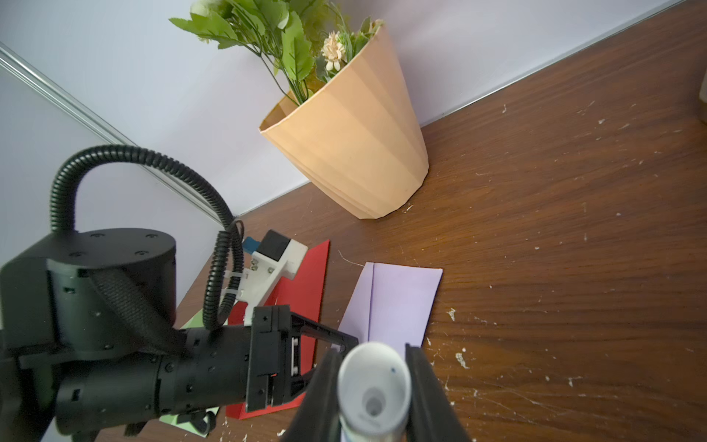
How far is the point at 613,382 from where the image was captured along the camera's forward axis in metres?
0.16

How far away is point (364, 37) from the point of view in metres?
0.28

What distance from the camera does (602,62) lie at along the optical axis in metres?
0.32

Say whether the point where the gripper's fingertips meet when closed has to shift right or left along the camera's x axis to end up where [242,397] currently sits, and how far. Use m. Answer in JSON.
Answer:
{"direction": "left", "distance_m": 0.099}

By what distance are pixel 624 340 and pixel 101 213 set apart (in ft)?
3.16

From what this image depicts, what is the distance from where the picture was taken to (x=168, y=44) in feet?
1.59

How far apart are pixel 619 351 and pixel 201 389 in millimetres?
304

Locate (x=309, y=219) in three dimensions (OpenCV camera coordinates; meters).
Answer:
(-0.118, -0.007, 0.538)

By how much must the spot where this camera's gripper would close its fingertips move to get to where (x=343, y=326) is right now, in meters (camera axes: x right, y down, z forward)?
(-0.027, 0.075, 0.221)

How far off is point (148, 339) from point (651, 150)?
440mm

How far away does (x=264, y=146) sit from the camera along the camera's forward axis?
0.61m

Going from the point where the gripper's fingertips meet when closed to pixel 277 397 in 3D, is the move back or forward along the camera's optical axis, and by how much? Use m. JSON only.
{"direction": "forward", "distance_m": 0.102}

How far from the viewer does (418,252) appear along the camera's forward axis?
0.32 meters

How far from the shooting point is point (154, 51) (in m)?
0.50

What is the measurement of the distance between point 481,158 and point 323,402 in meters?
0.36

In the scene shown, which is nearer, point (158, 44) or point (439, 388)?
point (439, 388)

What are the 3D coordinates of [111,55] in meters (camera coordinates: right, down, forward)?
(-0.539, -0.332, 0.519)

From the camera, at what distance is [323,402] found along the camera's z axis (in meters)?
0.06

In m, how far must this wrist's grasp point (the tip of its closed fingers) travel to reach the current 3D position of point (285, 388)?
0.14

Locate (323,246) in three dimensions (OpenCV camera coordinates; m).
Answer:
(-0.072, 0.040, 0.441)

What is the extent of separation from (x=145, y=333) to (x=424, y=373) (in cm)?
18.0

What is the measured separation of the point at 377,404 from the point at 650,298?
0.24 meters

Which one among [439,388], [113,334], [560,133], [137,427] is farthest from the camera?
[560,133]

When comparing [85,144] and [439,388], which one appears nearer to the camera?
[439,388]

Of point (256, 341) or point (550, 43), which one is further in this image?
point (550, 43)

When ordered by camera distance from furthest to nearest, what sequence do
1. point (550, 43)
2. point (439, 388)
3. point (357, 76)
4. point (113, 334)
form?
1. point (550, 43)
2. point (357, 76)
3. point (113, 334)
4. point (439, 388)

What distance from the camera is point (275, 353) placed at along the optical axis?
0.655ft
